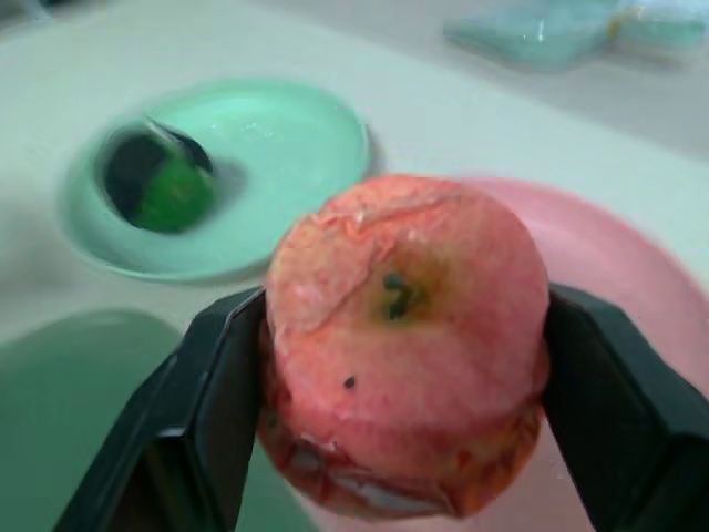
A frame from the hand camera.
Measure how much further back the spot at [252, 196] is relative to the apple at [406, 337]. Round it. about 21 centimetres
Which lies at a shorter distance from the camera: the spot at [214, 499] or the spot at [155, 254]? the spot at [214, 499]
Of the spot at [275, 280] and the spot at [352, 162], which sits deeper in the scene? the spot at [352, 162]
